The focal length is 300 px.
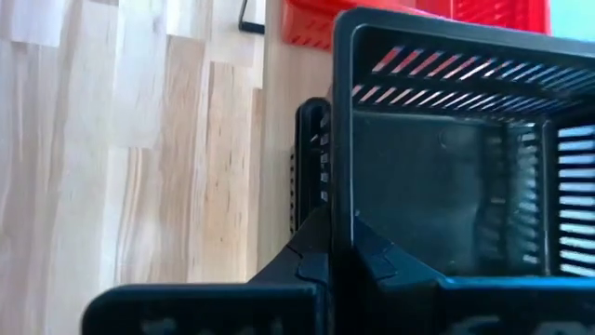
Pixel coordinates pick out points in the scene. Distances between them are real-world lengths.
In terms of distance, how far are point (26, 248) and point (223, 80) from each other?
0.235 meters

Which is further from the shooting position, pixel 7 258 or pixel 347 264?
pixel 7 258

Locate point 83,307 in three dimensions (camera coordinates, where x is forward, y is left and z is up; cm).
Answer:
(27.3, 20.0, -12.6)

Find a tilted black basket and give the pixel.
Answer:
(446, 159)

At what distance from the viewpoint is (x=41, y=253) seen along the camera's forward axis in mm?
263

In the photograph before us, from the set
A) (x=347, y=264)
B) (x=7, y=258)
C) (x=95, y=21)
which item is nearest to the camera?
(x=347, y=264)

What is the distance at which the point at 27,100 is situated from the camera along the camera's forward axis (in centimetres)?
26.4

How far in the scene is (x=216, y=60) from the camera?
323 millimetres

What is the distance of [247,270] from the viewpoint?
0.326 metres

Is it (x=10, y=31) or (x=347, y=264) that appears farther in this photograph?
(x=10, y=31)

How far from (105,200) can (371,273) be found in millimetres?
296

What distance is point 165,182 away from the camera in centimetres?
30.1

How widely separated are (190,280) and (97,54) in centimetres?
23.7

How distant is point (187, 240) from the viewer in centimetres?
30.6

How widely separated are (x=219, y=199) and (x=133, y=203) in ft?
0.267

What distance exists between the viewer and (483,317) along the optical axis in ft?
0.118

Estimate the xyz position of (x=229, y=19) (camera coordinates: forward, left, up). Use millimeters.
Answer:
(330, 81, 165)

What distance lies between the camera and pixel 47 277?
264 millimetres
